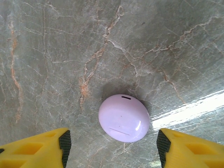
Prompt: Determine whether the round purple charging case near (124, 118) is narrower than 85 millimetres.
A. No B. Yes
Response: B.

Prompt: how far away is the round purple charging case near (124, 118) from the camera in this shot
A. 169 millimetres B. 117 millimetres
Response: B.

